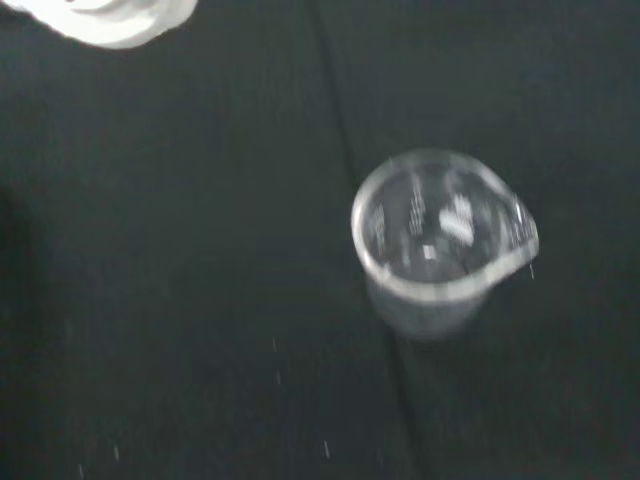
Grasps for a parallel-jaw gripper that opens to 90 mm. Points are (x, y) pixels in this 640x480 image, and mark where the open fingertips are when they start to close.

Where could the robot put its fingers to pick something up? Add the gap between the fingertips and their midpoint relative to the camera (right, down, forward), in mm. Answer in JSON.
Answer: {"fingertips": [[327, 235], [551, 271]], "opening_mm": 82, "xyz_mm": [42, 4, 226]}

